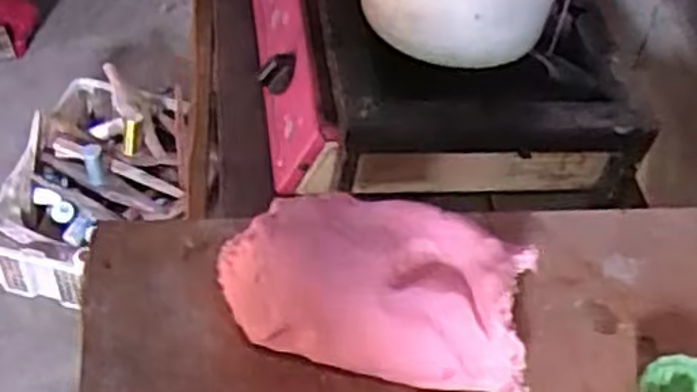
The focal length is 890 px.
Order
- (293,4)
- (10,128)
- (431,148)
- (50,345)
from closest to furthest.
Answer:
(431,148)
(293,4)
(50,345)
(10,128)

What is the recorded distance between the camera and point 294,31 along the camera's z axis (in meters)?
1.02

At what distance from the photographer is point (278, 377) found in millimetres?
564

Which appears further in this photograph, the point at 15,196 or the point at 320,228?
the point at 15,196

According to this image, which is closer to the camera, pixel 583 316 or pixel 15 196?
pixel 583 316

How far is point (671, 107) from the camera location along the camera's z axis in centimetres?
113.7

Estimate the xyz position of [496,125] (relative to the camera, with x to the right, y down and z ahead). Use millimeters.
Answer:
(139, -66, 845)

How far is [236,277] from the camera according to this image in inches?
20.90

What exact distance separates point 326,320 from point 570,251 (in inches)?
9.06

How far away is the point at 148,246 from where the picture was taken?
62.6 centimetres

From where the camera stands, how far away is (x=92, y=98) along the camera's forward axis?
1.89 meters

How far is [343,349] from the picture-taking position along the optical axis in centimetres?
53.3

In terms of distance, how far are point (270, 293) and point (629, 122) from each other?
0.48m

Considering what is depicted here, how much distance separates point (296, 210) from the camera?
0.55 meters

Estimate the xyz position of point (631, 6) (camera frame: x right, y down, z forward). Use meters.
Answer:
(0.382, -0.257, 1.229)

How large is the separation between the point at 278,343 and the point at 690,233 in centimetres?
34.1

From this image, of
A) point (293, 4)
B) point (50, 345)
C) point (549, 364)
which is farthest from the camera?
point (50, 345)

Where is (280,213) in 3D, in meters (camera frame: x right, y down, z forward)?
(-0.042, 0.011, 0.540)

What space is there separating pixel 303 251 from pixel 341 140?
344 mm

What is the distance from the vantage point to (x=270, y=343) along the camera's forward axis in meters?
0.54

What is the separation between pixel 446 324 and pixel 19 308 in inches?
52.49

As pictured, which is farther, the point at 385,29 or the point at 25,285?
the point at 25,285

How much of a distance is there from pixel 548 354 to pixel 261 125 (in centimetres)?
52.2
